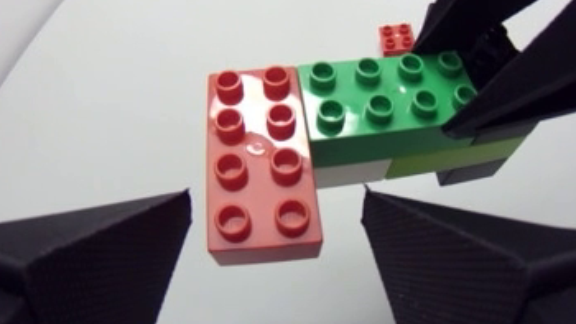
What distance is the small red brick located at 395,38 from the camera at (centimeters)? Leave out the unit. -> 31.8
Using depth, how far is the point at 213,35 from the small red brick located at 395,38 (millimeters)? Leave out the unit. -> 207
